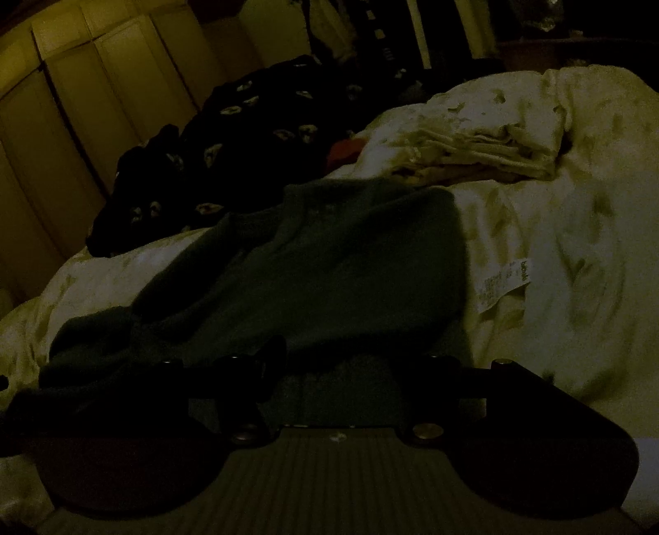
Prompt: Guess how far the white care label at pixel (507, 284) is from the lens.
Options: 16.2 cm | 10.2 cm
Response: 16.2 cm

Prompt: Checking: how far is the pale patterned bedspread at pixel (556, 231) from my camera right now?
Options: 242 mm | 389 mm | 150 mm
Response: 150 mm

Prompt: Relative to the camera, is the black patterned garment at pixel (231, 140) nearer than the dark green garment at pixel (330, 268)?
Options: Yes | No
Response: No

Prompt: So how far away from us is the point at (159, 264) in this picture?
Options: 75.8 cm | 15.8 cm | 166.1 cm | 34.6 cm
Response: 34.6 cm

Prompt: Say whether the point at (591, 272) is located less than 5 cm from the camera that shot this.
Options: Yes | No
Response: No

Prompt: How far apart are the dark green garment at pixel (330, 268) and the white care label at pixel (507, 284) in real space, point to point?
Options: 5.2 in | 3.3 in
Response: 5.2 in

